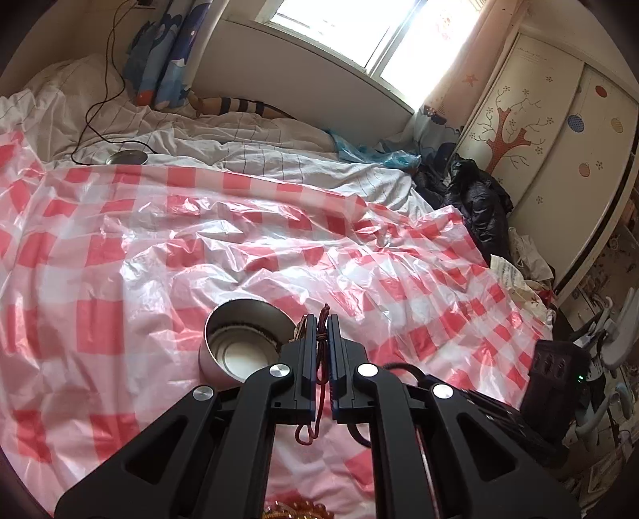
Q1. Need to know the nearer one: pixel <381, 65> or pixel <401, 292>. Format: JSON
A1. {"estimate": "pixel <401, 292>"}

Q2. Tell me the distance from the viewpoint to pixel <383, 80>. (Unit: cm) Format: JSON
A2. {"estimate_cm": 105.2}

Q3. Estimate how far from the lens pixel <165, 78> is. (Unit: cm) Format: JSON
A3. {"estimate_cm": 46.5}

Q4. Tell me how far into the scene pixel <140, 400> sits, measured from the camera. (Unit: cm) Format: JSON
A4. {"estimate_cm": 14.6}

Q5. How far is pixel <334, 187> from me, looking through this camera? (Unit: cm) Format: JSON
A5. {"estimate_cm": 71.8}

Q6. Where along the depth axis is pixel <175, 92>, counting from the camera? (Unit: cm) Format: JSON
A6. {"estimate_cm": 54.5}

